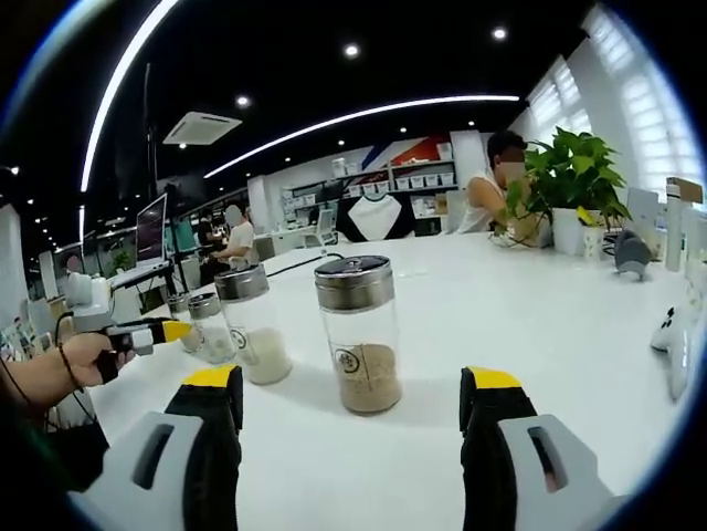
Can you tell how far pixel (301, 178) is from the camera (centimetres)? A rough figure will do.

Looks like 559 cm.

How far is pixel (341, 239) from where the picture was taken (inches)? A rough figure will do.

54 in, roughly.

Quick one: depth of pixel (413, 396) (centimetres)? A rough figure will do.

Close to 17 cm.

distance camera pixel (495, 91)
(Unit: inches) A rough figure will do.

95 in or so.

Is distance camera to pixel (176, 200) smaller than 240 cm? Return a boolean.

True

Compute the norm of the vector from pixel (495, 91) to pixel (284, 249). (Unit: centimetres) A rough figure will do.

They're about 440 cm apart.

